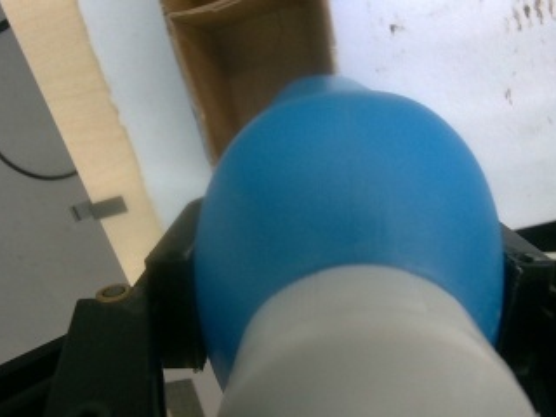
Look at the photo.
(1) Would you say the bottle at (348, 200) lies more than 3 cm from where the camera is? Write 1 for yes and 0 for no.
Solution: 1
(2) Between point (172, 68) and point (96, 261), what's closest to the camera?
Solution: Point (172, 68) is the nearer one.
(3) I want to know how far point (30, 143) is from the camera.
Solution: The camera is 113.6 cm from point (30, 143).
(4) Which one's nearer, point (79, 230) or point (251, 35)?
Solution: It looks like point (251, 35) is nearer.
